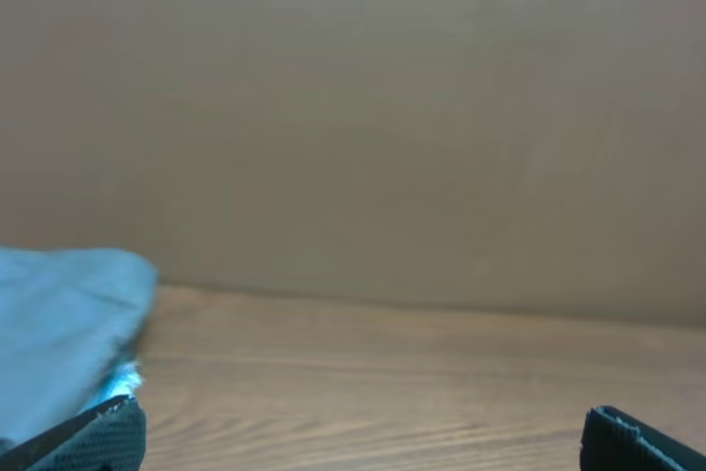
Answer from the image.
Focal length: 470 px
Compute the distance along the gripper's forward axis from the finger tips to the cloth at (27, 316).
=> 0.277 m.
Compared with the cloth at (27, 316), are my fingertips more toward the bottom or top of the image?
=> Bottom.
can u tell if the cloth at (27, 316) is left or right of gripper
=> Left.
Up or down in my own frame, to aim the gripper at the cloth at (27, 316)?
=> Down.
